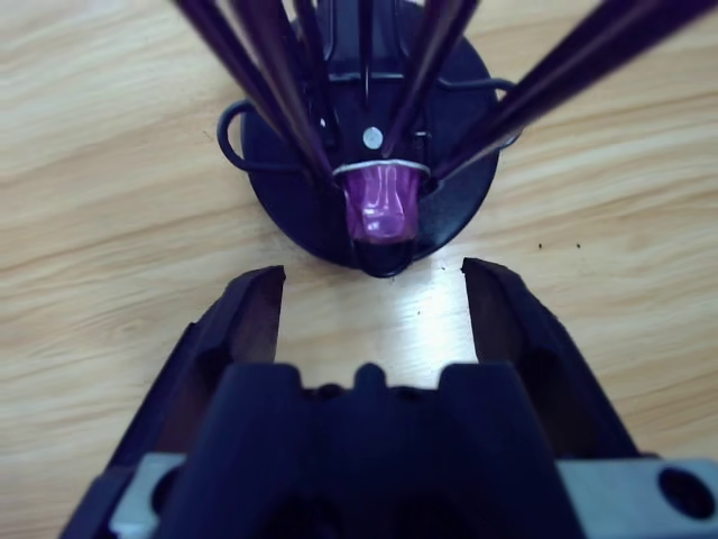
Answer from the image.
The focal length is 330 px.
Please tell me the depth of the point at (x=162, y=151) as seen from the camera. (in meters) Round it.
0.15 m
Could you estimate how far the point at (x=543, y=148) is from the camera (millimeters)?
153 mm
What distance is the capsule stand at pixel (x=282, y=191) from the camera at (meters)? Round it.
0.15 m
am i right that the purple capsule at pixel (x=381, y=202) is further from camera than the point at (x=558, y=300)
No
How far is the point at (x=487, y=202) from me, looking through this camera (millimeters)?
157 mm
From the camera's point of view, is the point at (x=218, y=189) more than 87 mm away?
Yes
